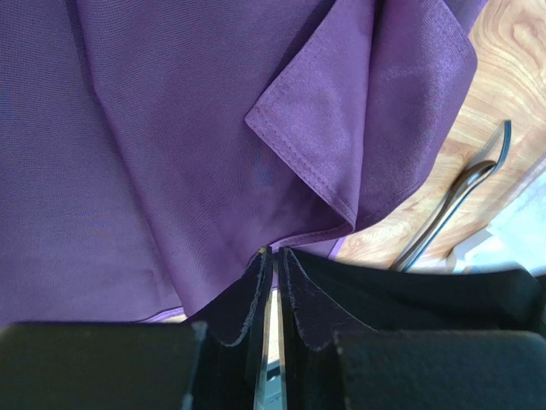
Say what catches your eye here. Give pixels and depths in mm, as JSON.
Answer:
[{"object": "napkin", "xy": [120, 128], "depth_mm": 127}, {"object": "utensils", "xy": [447, 208], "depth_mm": 381}]

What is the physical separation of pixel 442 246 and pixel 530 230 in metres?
0.115

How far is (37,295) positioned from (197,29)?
0.125 meters

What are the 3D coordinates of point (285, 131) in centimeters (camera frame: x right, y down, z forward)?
(0.6, -3.4, 16.9)

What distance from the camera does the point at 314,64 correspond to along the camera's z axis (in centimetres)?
15.9

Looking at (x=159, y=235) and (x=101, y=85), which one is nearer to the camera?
(x=101, y=85)

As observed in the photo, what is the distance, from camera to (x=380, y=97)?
181 mm

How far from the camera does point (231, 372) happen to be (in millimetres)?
45

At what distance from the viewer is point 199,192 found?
0.170 meters

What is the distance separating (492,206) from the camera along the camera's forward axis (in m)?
0.532

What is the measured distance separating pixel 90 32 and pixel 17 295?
0.107 m

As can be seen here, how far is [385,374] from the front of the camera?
30 millimetres

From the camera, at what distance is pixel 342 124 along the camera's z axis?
17.6 cm

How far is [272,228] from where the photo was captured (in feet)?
0.731

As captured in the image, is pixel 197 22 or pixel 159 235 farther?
pixel 159 235

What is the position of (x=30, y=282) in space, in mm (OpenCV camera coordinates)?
(-97, 31, 147)

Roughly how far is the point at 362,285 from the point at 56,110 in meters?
0.138

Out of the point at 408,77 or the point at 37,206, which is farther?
the point at 408,77
